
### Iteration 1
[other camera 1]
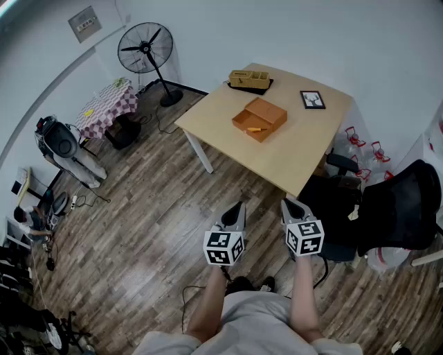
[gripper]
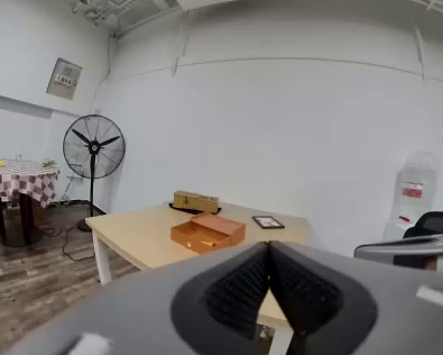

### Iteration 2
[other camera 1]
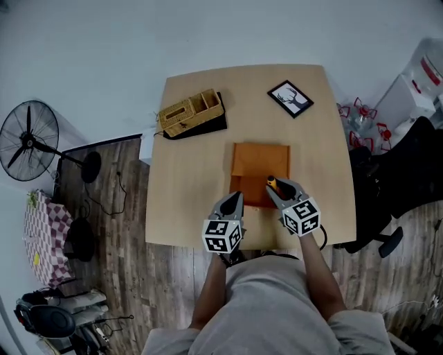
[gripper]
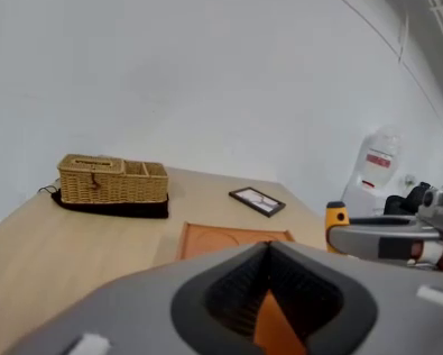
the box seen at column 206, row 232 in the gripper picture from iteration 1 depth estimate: 79 centimeters.
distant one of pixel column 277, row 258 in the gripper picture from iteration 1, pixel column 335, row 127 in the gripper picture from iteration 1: Pixel column 335, row 127 in the gripper picture from iteration 1.
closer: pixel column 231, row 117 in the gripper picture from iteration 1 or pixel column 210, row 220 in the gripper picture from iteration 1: Pixel column 210, row 220 in the gripper picture from iteration 1.
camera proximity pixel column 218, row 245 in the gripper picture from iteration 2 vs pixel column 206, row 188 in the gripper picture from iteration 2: Pixel column 218, row 245 in the gripper picture from iteration 2.
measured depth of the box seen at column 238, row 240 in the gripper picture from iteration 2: 34 centimeters.
